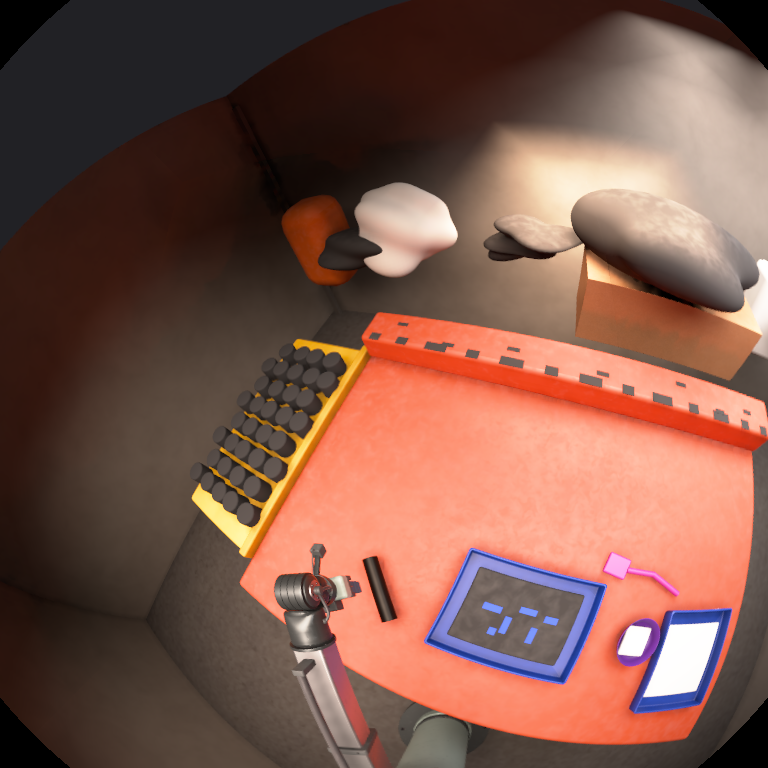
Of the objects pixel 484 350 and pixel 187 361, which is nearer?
pixel 484 350

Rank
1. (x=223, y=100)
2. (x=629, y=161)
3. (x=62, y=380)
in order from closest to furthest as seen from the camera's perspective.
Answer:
(x=629, y=161), (x=62, y=380), (x=223, y=100)

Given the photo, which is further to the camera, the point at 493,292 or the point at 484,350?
the point at 493,292

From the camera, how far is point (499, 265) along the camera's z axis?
175.7 cm

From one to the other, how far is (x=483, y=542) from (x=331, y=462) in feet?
2.093

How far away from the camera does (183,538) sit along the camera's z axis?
189.3 centimetres

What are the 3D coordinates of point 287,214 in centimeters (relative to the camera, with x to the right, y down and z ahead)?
(-55.6, -97.6, 147.0)

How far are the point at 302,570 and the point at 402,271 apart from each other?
4.453ft

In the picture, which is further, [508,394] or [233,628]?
[233,628]

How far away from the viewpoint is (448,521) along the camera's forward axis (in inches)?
34.67

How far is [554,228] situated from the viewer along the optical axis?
100.4 cm

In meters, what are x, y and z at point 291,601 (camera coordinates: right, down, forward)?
(-0.149, 0.350, 0.376)

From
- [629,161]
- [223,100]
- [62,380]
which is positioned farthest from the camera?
[223,100]

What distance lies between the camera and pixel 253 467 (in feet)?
3.659

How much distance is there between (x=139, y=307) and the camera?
138.0 cm

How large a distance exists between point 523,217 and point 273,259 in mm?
1930

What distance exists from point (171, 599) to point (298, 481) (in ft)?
6.728

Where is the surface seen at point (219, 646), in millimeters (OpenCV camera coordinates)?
(-1169, 1865, 1302)

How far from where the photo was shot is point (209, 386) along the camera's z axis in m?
1.987

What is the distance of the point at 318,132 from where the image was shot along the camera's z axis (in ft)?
4.651

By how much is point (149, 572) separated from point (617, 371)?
3285 millimetres

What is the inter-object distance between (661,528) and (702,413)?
0.431 metres

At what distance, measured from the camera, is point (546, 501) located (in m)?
0.815
